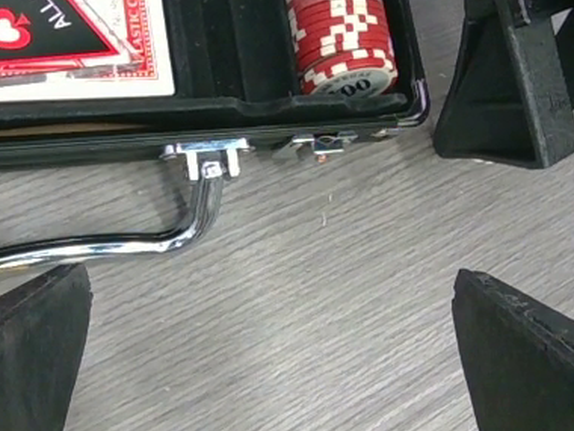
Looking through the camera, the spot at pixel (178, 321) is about 0.25 m away.
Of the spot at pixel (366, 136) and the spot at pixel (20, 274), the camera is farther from the spot at pixel (366, 136).
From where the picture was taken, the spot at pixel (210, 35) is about 0.27 m away.
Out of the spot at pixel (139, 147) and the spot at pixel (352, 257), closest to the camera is the spot at pixel (139, 147).
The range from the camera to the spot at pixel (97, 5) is 0.23 m.
